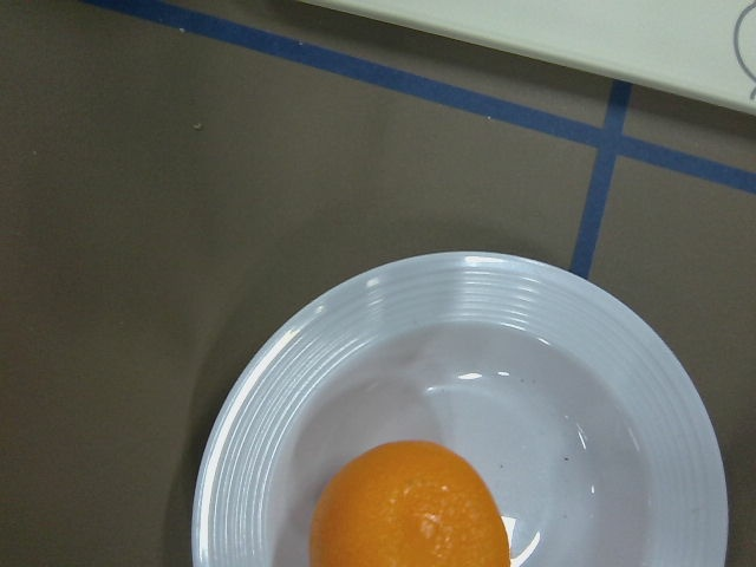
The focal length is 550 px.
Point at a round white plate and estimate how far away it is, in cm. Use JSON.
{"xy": [497, 357], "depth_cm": 24.0}
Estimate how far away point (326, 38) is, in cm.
25.8
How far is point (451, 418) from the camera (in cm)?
25.0
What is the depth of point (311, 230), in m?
0.255
